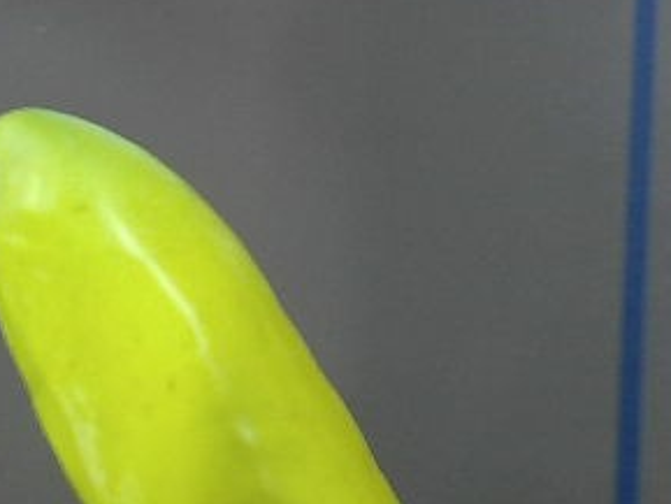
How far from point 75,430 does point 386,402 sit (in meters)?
0.37

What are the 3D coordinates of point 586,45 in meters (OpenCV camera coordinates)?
(0.122, -0.100, 0.538)

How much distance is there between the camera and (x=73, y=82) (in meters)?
0.61

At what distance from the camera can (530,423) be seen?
48.8 centimetres

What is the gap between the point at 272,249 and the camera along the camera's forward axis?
0.55 meters

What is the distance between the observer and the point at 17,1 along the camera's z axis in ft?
2.08

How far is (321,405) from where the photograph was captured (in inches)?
5.82

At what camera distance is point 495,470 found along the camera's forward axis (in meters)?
0.48

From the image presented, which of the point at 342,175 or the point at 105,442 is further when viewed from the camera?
the point at 342,175

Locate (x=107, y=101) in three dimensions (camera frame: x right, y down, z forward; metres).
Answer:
(-0.126, -0.083, 0.599)

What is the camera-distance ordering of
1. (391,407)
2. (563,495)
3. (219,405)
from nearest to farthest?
1. (219,405)
2. (563,495)
3. (391,407)

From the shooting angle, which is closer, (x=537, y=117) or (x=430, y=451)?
(x=430, y=451)

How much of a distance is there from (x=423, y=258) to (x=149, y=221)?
38.1cm

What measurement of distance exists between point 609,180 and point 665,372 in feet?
0.31

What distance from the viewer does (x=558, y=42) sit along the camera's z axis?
542 millimetres

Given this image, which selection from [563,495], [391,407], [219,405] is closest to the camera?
[219,405]

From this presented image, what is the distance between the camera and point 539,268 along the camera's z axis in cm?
51.0

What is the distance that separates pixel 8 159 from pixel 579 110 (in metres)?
0.41

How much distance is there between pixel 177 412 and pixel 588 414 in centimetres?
37.2

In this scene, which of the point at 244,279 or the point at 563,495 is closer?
the point at 244,279

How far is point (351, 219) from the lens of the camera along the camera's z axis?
1.776 feet

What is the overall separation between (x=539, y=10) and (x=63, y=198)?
1.429 feet

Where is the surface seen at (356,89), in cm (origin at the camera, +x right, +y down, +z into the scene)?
(1.1, -8.3, 56.3)
